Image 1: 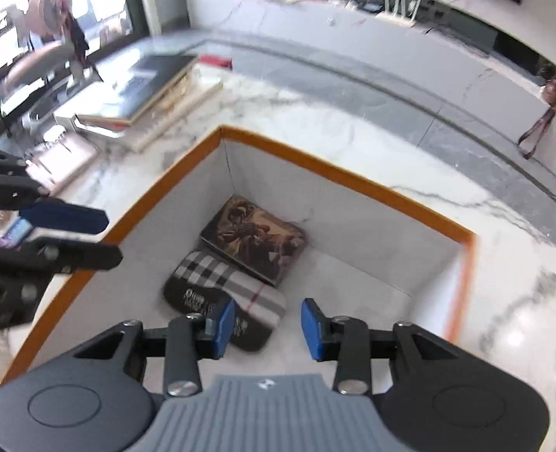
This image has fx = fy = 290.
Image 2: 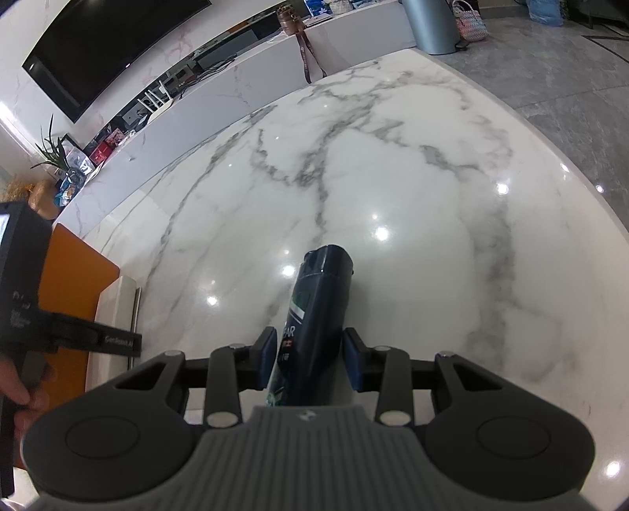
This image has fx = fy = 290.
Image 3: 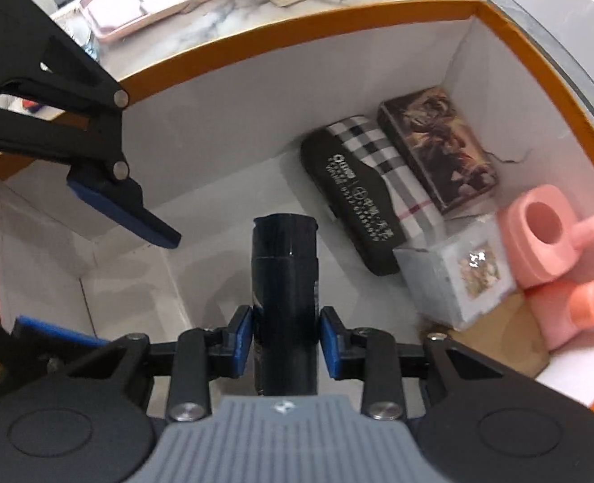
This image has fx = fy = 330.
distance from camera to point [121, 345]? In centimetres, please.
7.9 cm

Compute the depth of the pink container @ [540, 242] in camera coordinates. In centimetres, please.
14.0 cm

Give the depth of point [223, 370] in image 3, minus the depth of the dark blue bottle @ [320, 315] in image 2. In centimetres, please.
-3.5 cm

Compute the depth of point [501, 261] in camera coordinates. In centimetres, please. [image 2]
14.6 cm

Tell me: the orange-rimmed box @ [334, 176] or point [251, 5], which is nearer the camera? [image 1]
the orange-rimmed box @ [334, 176]

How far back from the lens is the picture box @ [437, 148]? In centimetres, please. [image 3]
20.0 cm

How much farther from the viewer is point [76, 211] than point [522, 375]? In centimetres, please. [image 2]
155.3 cm

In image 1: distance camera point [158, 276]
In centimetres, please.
23.7 cm

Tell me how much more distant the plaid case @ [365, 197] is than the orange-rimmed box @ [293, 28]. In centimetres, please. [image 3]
6.7 cm

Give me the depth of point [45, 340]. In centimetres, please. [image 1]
12.9 cm

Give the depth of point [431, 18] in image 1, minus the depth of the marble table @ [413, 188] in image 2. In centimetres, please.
85.6 cm

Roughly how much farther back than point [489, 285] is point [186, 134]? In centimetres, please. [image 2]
129.5 cm

